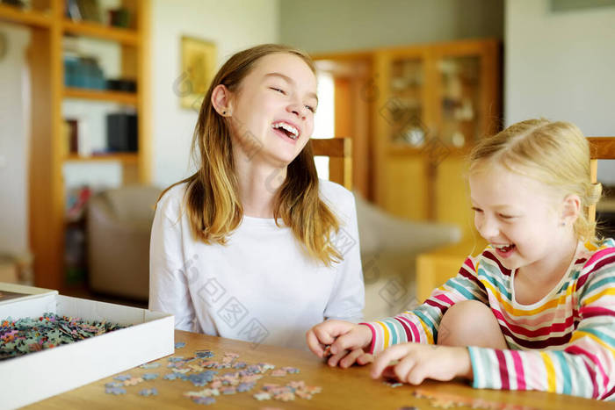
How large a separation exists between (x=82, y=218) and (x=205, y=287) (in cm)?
345

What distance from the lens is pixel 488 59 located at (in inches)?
212

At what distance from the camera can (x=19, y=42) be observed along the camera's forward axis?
13.6 feet

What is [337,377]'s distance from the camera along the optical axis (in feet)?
2.63

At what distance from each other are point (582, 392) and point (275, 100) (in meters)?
0.84

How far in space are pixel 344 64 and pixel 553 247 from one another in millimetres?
5764

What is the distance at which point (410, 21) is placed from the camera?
594 cm

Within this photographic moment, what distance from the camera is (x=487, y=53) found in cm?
539

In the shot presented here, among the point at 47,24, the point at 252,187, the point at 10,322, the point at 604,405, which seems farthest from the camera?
the point at 47,24

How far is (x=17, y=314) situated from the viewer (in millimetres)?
980

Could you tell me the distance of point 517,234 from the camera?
91 centimetres

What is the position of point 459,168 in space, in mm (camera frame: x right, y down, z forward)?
(1401, -341, 5539)

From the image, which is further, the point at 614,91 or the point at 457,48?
the point at 457,48

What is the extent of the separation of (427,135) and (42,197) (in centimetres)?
333

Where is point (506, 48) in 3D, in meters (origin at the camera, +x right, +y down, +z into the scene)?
(1.69, -1.33, 5.08)

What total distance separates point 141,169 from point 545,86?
3339 mm

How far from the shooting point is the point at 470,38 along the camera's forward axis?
570 centimetres

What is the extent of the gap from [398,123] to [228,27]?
195 cm

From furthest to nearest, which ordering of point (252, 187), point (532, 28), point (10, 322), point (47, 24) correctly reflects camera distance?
point (532, 28) > point (47, 24) > point (252, 187) > point (10, 322)

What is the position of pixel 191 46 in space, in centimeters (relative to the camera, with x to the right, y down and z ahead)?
(-104, -143, 538)

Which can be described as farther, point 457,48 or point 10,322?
point 457,48

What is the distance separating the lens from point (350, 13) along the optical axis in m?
6.25

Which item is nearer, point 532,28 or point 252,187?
point 252,187
